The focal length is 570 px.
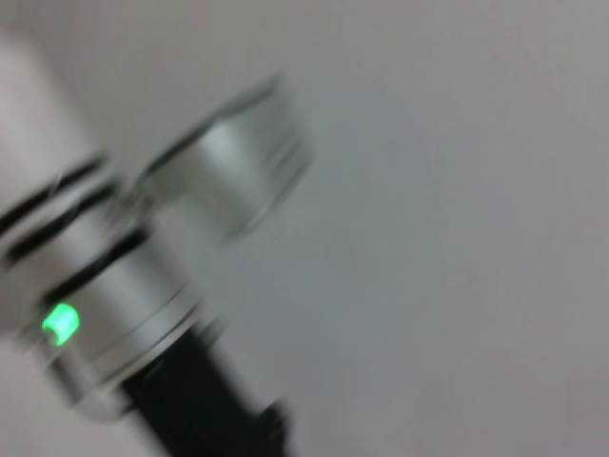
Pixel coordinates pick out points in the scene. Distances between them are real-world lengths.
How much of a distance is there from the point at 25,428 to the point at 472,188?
0.531 metres

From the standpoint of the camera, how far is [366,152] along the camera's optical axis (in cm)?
55.7

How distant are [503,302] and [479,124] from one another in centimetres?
16.2

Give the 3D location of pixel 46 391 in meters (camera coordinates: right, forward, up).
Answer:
(-0.316, 0.696, -0.194)

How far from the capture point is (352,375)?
1.949 ft

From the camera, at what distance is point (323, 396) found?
610mm

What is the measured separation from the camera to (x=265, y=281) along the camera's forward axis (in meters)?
0.623

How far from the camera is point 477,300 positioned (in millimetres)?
534

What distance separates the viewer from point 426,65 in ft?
1.748

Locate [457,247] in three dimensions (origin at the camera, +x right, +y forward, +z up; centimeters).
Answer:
(13.5, 53.2, -1.6)

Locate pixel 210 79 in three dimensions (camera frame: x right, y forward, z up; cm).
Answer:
(-10.9, 62.7, 16.3)

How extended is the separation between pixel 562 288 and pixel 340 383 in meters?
0.237

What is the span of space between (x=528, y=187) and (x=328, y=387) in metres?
0.283

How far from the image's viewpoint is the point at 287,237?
0.601 m

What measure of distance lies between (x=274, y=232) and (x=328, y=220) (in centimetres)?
7.1

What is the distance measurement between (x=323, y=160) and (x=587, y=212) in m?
0.242

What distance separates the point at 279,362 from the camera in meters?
0.614

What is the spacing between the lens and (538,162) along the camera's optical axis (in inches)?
19.88
